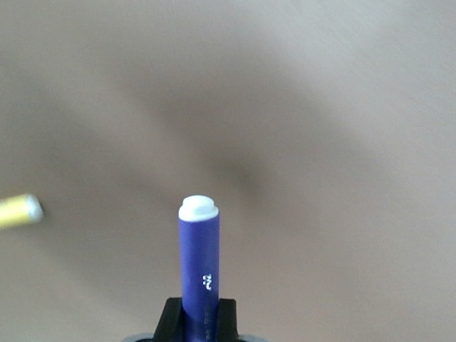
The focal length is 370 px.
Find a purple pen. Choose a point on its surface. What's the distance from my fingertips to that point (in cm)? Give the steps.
Where the fingertips would meet: pixel (200, 321), depth ~ 16.4 cm
Purple pen: pixel (197, 212), depth ~ 13.5 cm
Forward = object depth - fingertip depth = 13.5 - 16.4 = -2.9 cm
Right of the fingertips ~ 0.1 cm
Down from the fingertips ~ -5.1 cm
Distance = sqrt(forward**2 + right**2 + down**2) = sqrt((-2.9)**2 + 0.1**2 + (-5.1)**2) = 5.9 cm
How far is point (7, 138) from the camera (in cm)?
29.5
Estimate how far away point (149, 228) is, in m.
0.307
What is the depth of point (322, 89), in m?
0.244
